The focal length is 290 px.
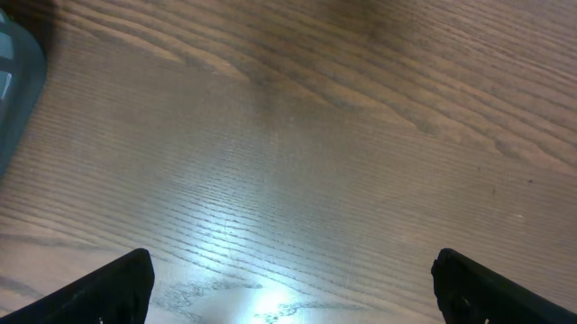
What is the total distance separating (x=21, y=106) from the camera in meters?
0.236

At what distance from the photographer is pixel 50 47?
245mm

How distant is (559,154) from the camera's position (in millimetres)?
288

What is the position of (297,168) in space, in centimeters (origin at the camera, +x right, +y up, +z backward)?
(0.6, -0.6, -27.0)

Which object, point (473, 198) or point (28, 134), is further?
point (473, 198)

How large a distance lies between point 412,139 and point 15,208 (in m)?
0.363

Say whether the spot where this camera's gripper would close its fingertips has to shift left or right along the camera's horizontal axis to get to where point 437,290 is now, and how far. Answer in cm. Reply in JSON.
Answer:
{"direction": "right", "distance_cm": 4.7}

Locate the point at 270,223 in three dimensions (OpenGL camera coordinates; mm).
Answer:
(-19, -57, -273)

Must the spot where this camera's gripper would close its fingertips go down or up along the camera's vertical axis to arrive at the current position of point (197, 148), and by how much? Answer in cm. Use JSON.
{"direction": "up", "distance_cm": 4.7}

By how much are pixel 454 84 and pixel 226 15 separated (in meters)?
0.217

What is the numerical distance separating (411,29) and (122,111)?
0.269 m

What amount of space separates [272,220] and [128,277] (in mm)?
192

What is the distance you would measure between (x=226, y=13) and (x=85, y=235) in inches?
9.24

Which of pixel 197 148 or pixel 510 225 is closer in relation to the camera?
pixel 197 148

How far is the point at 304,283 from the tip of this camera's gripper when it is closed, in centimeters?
20.5

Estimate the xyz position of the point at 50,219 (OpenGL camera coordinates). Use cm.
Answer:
(-21.4, -5.0, -25.8)

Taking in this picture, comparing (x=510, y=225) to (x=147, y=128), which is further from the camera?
(x=510, y=225)

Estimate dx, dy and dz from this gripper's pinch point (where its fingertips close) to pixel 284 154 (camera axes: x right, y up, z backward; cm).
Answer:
(-0.4, 4.1, -17.3)

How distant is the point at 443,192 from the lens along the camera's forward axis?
0.929 feet

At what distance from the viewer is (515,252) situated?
29.5cm

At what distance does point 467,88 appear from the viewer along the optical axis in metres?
0.274

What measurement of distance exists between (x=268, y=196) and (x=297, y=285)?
92mm

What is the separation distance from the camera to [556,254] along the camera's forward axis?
0.298 meters

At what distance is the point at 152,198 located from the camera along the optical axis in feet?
0.863

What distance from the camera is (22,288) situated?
10.33 inches
